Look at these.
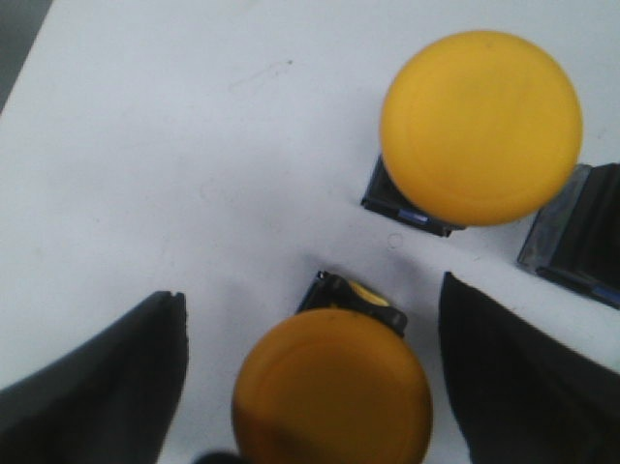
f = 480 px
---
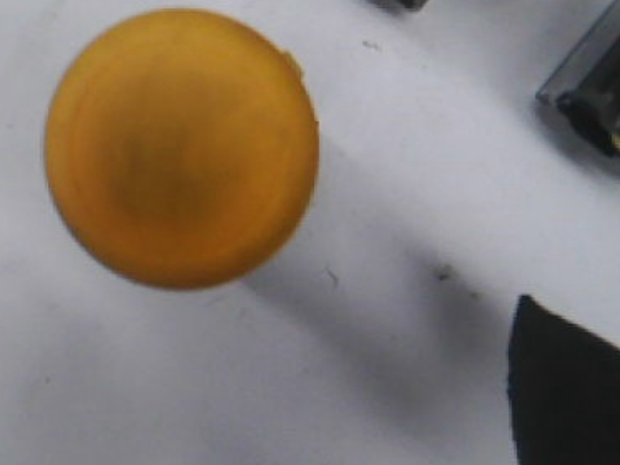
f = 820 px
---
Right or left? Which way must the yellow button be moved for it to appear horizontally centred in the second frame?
Right.
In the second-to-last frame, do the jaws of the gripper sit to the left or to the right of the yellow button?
Left.
